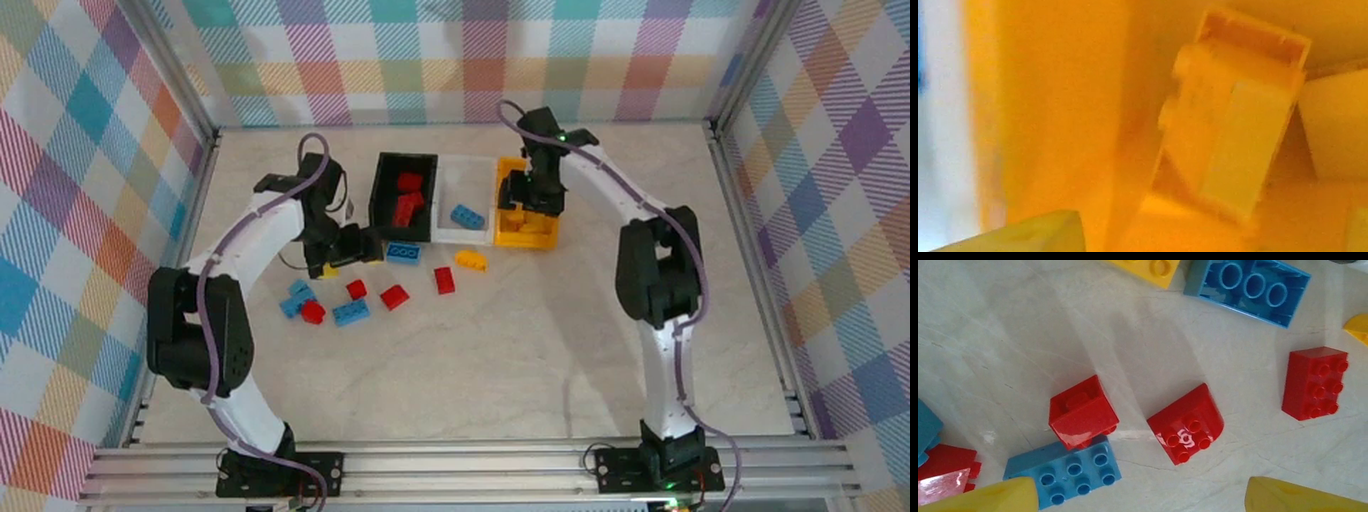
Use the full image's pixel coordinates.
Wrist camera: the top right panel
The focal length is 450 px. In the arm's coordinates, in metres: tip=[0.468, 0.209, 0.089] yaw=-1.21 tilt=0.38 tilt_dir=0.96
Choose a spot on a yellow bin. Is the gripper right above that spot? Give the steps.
Yellow bin: pixel (1040, 16)
Spot straight below the gripper: (1229, 194)
Offset right in the image ≈ -0.039 m
Offset up in the image ≈ 0.044 m
Image right, in the arm's axes = (cos(yaw), sin(yaw)) = (cos(-1.21), sin(-1.21)) = (0.353, -0.936)
Image up, in the arm's axes = (-sin(yaw), cos(yaw)) = (0.936, 0.353)
Move = offset right × image right + offset up × image up = -0.039 × (0.353, -0.936) + 0.044 × (0.936, 0.353) = (0.027, 0.052) m
Target = tip + move = (0.468, 0.209) + (0.027, 0.052) = (0.495, 0.261) m
Length of the move = √(0.027² + 0.052²) = 0.059 m
Lined up (within 0.02 m)? 0.059 ≥ 0.02, so no
